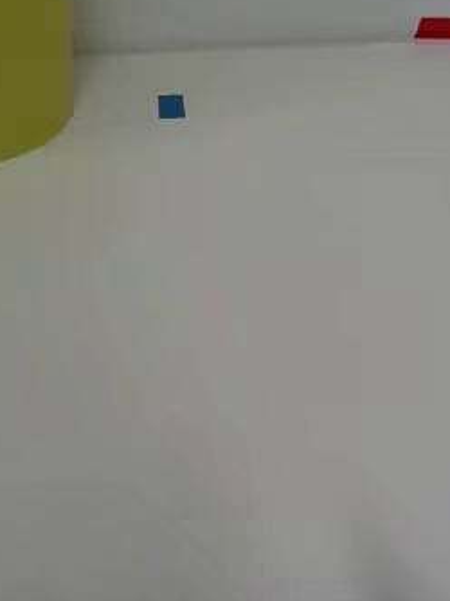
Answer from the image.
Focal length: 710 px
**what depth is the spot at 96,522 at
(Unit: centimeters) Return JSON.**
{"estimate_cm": 25.5}

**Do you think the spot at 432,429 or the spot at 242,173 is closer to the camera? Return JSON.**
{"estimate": "spot at 432,429"}

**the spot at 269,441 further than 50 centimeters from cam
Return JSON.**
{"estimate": false}

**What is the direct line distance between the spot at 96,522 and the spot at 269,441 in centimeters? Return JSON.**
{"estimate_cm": 7.4}

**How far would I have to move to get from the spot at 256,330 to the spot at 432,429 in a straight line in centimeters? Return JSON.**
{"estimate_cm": 9.1}

